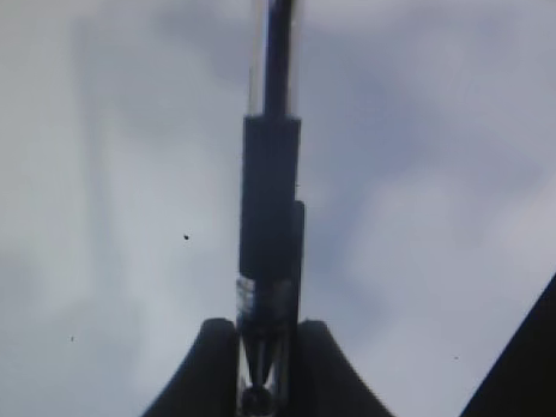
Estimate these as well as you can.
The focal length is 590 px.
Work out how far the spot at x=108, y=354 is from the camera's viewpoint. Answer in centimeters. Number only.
26.8
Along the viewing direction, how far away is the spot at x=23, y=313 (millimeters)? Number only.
269
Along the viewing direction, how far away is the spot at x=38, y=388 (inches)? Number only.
10.6
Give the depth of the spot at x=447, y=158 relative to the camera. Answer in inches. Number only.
10.4
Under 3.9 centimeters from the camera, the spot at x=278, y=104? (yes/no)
No
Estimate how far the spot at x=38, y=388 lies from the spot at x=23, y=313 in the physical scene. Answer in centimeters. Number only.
3.5
